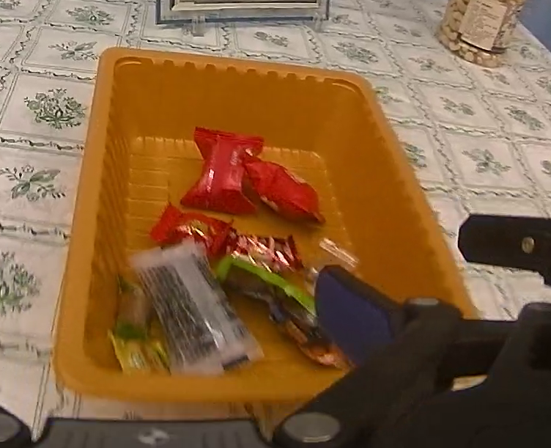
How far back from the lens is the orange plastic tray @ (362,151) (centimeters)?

The camera is separated from the orange plastic tray @ (362,151) by 39.8 centimeters.

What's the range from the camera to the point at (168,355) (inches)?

The z-distance from the camera to the point at (168,355) is 10.9 inches.

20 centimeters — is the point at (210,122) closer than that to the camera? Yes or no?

No

